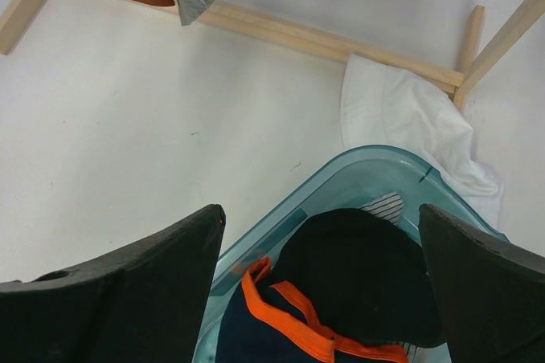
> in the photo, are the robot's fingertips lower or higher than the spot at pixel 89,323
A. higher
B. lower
A. higher
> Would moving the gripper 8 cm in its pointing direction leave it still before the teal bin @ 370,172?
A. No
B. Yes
B. Yes
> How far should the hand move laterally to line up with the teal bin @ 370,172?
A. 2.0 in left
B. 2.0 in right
B. 2.0 in right
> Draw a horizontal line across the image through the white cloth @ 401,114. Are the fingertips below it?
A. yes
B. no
A. yes
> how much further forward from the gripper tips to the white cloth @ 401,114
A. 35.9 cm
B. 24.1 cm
B. 24.1 cm
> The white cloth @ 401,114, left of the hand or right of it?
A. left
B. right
B. right
